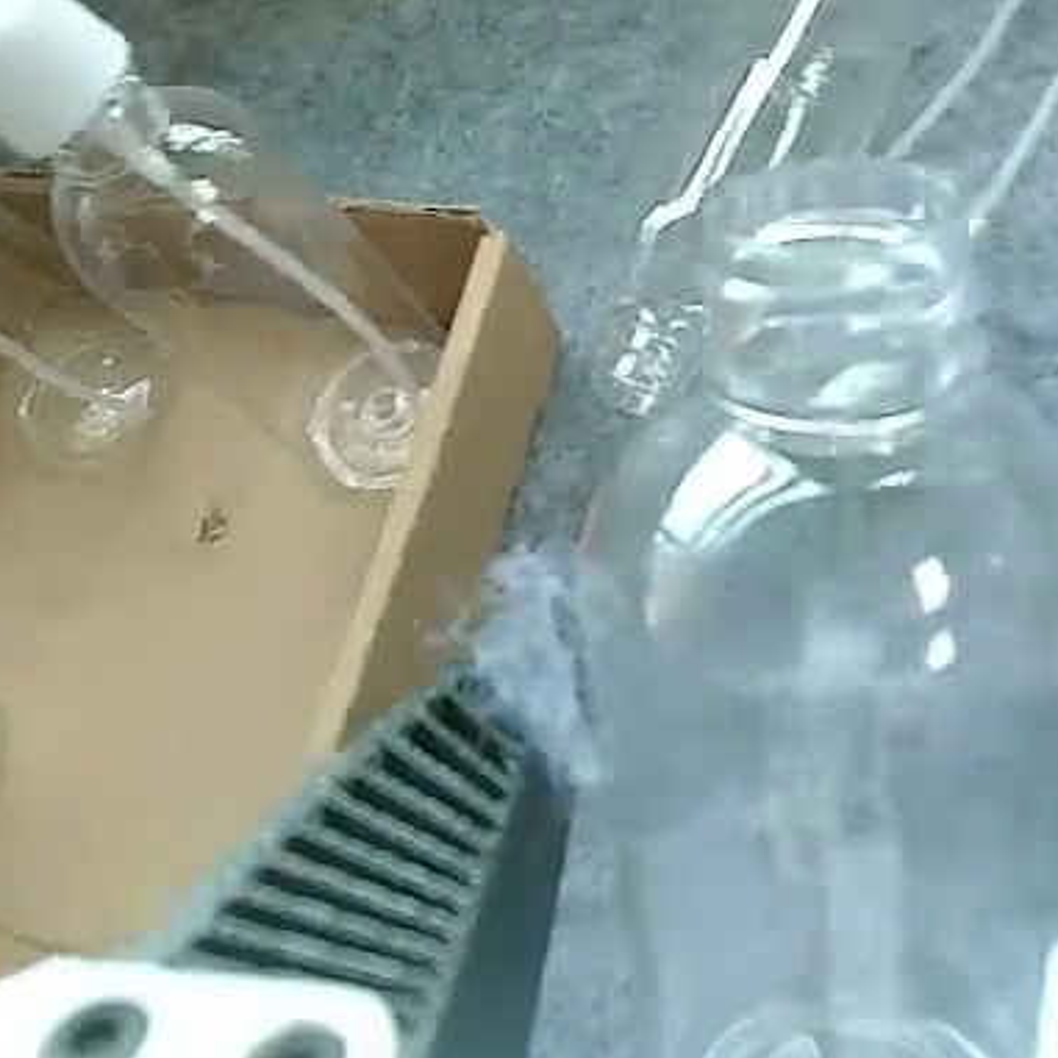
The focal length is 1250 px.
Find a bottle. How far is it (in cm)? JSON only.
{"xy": [187, 220], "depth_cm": 20.4}
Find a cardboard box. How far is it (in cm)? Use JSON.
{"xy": [168, 670], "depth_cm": 26.4}
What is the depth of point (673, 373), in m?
0.267
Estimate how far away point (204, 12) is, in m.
0.359
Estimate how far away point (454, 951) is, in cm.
8.9
